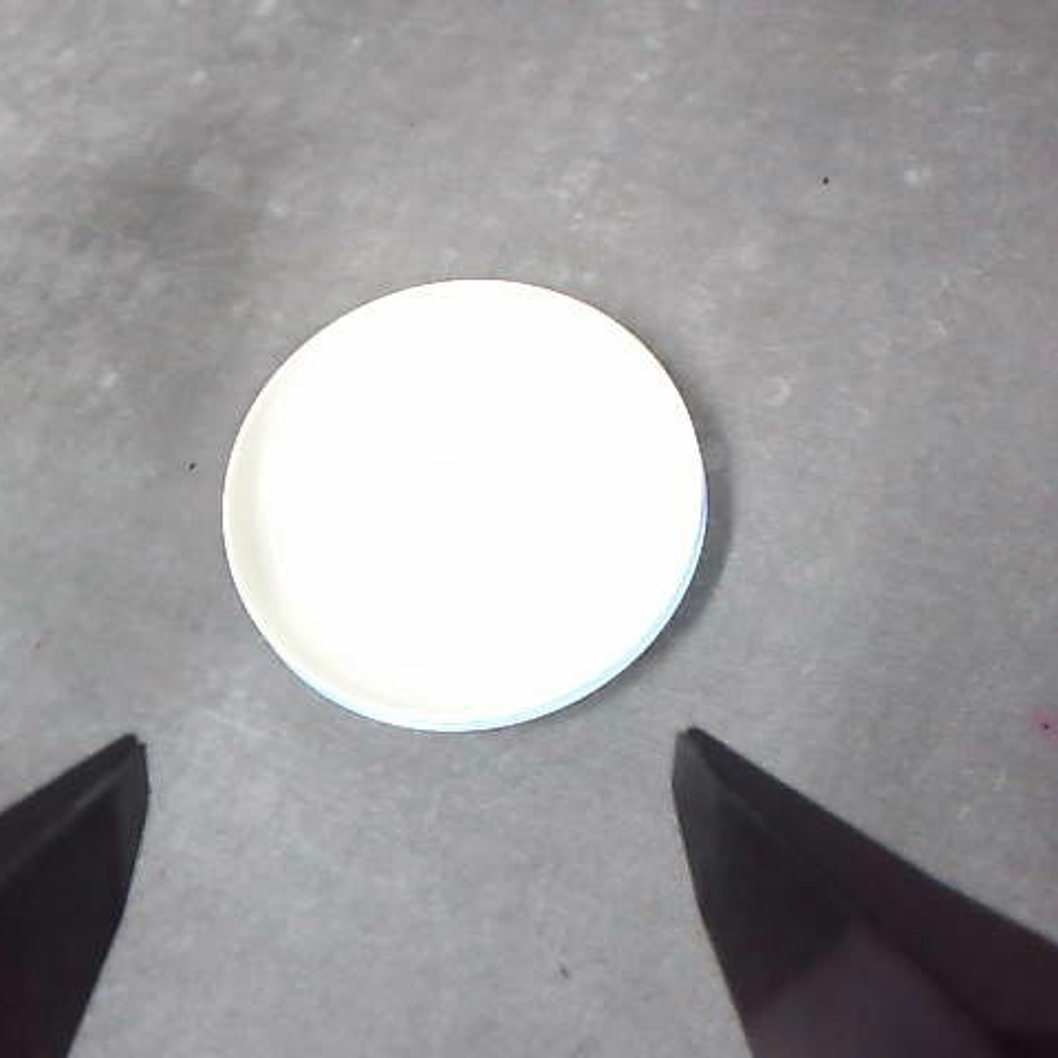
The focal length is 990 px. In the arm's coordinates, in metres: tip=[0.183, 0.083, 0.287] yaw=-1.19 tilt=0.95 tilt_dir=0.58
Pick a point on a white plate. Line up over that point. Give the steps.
White plate: at (466, 503)
Spot straight below the gripper: (608, 1008)
Error right in the image ≈ -0.040 m
Error up in the image ≈ 0.200 m
Image right, in the arm's axes = (cos(yaw), sin(yaw)) = (cos(-1.19), sin(-1.19)) = (0.372, -0.928)
Image up, in the arm's axes = (-sin(yaw), cos(yaw)) = (0.928, 0.372)
Move = error right * image right + error up * image up = -0.040 * (0.372, -0.928) + 0.200 * (0.928, 0.372) = (0.171, 0.112) m
Target = tip + move = (0.183, 0.083) + (0.171, 0.112) = (0.354, 0.195) m
Length of the move = sqrt(0.171^2 + 0.112^2) = 0.204 m
Lined up before the move (within 0.02 m)? 0.204 >= 0.02, so no
